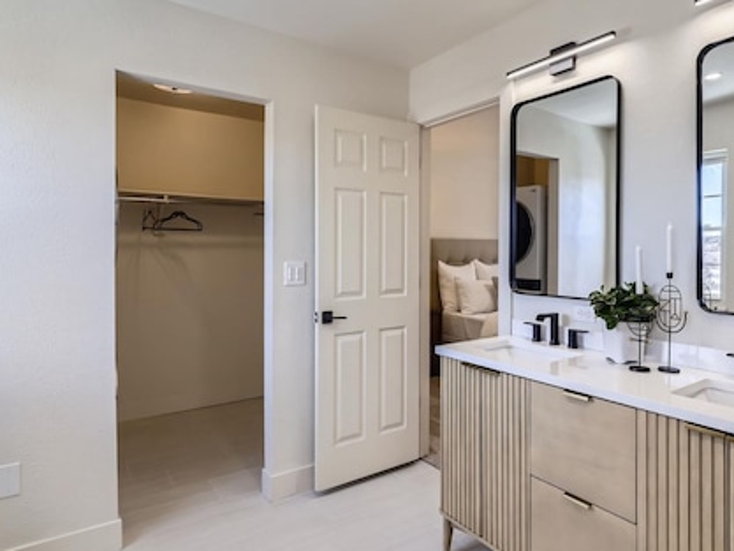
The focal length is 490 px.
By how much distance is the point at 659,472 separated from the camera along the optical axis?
1.38 m

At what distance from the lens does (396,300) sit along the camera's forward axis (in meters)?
3.02

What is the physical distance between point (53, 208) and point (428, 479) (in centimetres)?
238

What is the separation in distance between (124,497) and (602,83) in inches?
124

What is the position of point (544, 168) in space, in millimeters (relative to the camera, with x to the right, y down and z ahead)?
(879, -529, 2328)

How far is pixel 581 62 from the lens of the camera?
2.10 meters

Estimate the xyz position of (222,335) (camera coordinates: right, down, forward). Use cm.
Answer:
(-124, 51, 448)

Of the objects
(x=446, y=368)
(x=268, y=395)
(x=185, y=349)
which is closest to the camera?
(x=446, y=368)

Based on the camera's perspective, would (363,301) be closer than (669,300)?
No

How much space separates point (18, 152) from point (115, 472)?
4.76ft

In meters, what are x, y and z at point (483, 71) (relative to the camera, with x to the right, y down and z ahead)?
(0.65, -1.13, 2.61)

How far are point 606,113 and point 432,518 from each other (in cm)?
209

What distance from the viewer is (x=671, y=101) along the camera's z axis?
1775 millimetres

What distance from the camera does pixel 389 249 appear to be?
299cm

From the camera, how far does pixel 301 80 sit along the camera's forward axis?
9.13 ft

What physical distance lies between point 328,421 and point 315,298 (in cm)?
68

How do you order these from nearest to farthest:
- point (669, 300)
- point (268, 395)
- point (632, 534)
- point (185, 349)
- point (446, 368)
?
point (632, 534), point (669, 300), point (446, 368), point (268, 395), point (185, 349)

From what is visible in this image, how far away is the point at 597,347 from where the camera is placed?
2.11m

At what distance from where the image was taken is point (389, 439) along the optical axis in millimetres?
3024

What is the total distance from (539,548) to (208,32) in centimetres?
272

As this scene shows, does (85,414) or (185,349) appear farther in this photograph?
(185,349)

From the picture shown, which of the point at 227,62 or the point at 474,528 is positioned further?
the point at 227,62

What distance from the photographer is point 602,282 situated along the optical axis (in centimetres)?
205
